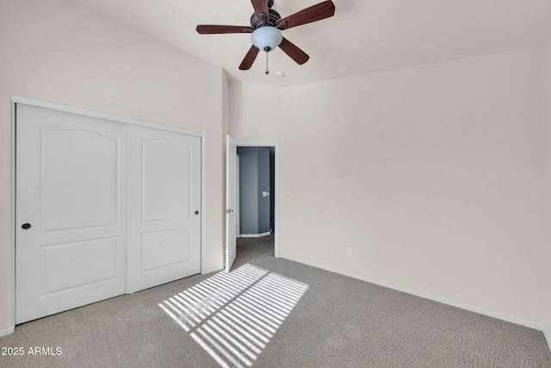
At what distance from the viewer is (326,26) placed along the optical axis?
2314mm

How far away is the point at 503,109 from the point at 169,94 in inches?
146

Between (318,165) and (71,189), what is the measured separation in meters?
3.02

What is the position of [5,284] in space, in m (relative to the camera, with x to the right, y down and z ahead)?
(-2.26, 0.84, 2.01)

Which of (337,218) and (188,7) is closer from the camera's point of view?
(188,7)

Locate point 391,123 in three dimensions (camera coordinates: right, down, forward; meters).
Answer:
(1.49, -0.77, 3.08)

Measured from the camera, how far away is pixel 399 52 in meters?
2.66

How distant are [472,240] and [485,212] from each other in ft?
1.09

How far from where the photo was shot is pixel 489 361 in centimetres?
182

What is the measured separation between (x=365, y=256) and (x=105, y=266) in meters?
3.15

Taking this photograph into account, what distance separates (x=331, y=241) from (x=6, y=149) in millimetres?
3661

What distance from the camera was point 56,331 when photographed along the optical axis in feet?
6.77

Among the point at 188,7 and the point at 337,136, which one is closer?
the point at 188,7

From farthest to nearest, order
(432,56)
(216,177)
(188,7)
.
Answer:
(216,177) > (432,56) > (188,7)

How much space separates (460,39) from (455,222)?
74.0 inches

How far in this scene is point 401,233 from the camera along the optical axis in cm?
302

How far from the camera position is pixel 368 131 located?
3264mm

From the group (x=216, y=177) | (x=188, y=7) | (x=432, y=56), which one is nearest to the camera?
(x=188, y=7)

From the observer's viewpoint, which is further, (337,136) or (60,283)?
(337,136)

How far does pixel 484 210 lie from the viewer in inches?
99.7

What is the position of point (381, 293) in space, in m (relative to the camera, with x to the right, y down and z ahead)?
(1.30, 1.33, 2.92)

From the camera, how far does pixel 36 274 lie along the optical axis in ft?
7.20

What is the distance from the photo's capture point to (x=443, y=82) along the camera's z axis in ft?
8.98
